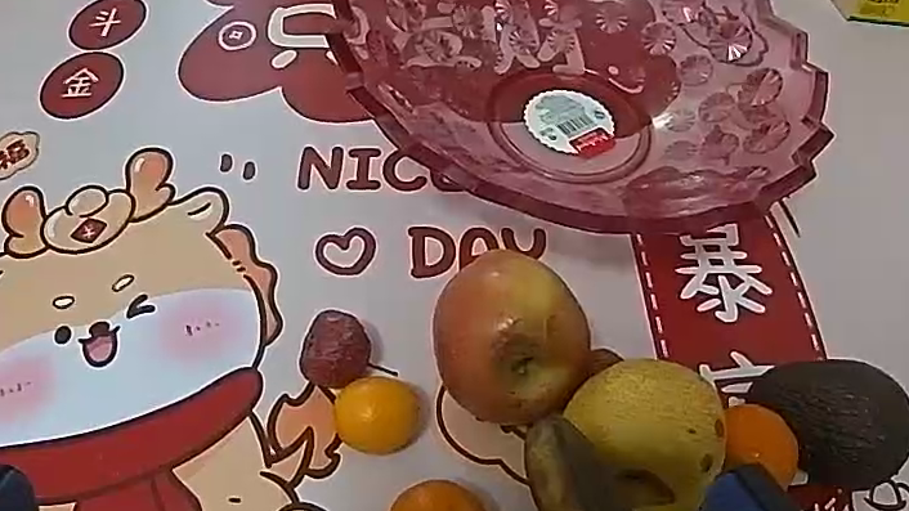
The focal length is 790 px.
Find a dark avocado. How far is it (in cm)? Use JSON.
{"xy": [843, 420], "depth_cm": 28.2}
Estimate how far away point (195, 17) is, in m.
0.524
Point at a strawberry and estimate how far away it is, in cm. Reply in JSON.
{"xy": [337, 349], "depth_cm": 33.3}
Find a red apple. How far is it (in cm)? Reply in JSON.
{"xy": [511, 336], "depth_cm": 29.6}
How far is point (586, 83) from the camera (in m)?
0.473
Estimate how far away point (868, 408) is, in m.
0.280
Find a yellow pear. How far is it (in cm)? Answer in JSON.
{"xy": [650, 439], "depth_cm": 26.2}
